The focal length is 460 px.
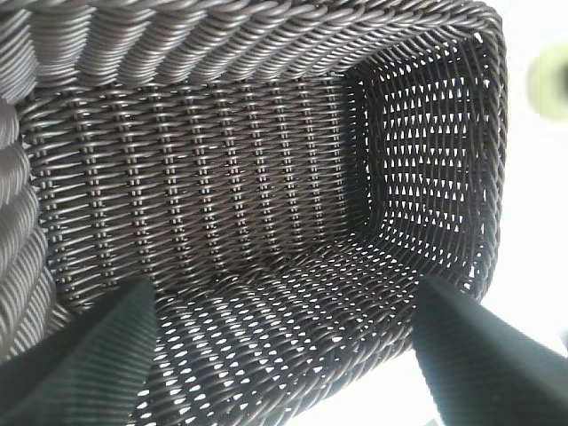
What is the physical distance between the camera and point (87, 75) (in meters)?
0.224

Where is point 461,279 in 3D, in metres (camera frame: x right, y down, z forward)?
(0.115, 0.052, 0.308)

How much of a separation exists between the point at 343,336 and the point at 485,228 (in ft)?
0.383

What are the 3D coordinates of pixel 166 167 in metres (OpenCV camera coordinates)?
(-0.073, -0.020, 0.271)

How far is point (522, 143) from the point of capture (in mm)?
468

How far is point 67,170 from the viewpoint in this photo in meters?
0.242

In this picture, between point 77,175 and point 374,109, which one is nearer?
point 77,175

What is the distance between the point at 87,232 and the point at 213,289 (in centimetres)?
8.8

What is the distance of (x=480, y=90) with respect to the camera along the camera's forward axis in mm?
280

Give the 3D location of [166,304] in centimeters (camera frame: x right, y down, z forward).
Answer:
(-7.6, 6.4, 28.3)

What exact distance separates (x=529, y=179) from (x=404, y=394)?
25.7 centimetres

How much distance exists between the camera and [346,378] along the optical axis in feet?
0.781

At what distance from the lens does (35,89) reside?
0.735 ft

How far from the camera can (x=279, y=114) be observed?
1.026 ft

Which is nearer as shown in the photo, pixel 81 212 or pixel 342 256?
pixel 81 212

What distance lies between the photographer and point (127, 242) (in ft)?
0.872

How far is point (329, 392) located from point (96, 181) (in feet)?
0.545

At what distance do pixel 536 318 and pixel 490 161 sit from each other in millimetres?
350

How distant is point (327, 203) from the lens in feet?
1.157

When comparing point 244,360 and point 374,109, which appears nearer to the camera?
point 244,360

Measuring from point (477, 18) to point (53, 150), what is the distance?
9.23 inches
